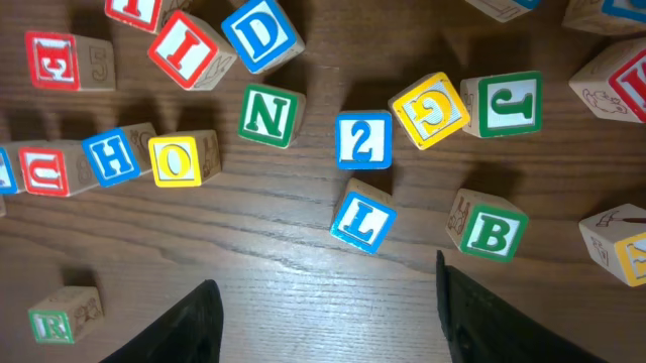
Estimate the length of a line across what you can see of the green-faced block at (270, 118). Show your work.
Actual size ~ 3.0 cm
Edge pixels: (265, 143), (277, 89)
Size in the image = sqrt((277 - 265)**2 + (143 - 89)**2) = 55 px
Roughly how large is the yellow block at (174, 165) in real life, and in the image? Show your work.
Actual size ~ 3.0 cm
Edge pixels: (171, 136), (178, 187)
Size in the image = sqrt((178 - 171)**2 + (187 - 136)**2) = 51 px
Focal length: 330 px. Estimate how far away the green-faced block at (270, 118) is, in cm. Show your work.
Distance = focal length * actual size / size in the image = 330 * 3.0 / 55 = 18.0 cm
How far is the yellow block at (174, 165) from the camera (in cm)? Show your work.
Distance = focal length * actual size / size in the image = 330 * 3.0 / 51 = 19.4 cm
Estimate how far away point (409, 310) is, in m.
0.234
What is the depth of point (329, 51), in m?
0.194
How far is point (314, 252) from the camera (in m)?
0.230
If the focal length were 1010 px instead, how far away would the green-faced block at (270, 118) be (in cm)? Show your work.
Distance = focal length * actual size / size in the image = 1010 * 3.0 / 55 = 55.1 cm
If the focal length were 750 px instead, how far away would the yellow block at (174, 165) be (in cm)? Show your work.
Distance = focal length * actual size / size in the image = 750 * 3.0 / 51 = 44.1 cm
